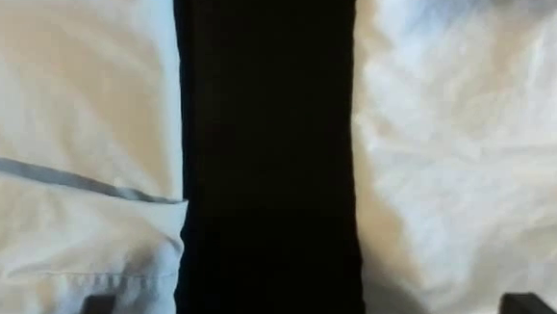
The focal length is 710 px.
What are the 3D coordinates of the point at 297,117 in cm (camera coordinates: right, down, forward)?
(0.9, -1.9, 36.6)

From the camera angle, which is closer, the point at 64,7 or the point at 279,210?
the point at 64,7

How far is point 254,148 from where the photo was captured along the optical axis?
0.371m

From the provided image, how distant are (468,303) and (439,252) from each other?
0.029 meters

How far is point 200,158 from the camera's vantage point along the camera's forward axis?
0.371 m

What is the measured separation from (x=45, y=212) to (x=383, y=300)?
0.182 metres

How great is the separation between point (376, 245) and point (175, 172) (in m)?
0.109

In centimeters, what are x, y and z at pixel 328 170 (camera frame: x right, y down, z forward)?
(2.5, 0.8, 37.6)

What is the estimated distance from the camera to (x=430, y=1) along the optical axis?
338mm

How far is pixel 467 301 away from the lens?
36.0 cm

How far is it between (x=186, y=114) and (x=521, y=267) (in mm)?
183

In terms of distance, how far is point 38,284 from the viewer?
0.359 meters

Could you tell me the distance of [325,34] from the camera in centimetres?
35.2

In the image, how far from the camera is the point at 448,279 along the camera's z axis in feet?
1.183

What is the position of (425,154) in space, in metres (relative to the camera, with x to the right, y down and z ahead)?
(0.070, 0.000, 0.356)

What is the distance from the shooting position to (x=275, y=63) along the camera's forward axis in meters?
0.356

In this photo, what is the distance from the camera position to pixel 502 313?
165 mm

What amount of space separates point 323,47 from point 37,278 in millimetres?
189

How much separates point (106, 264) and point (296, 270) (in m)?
0.107
